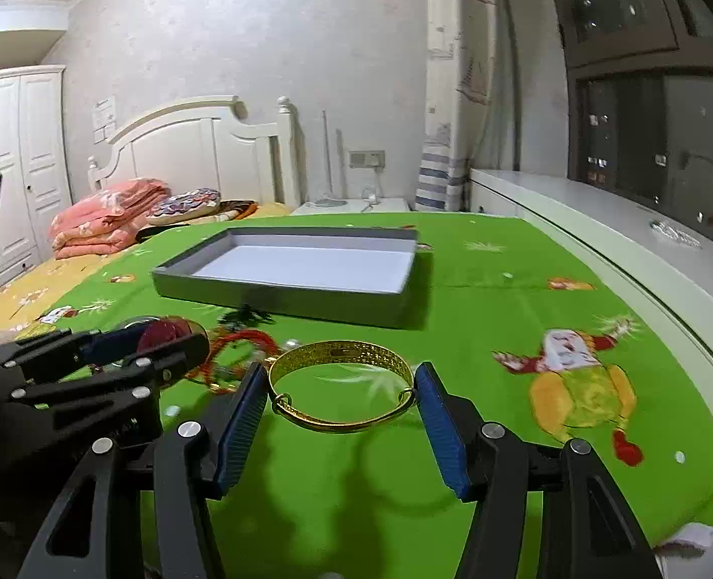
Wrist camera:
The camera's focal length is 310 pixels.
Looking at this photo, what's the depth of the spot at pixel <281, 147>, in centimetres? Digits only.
140.6

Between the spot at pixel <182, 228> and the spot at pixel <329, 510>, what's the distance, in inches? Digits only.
27.5

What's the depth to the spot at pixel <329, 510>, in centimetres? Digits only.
12.2

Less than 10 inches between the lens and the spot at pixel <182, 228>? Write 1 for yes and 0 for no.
0

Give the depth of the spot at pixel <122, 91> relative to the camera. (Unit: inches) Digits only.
50.3

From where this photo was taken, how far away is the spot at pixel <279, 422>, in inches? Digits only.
6.8

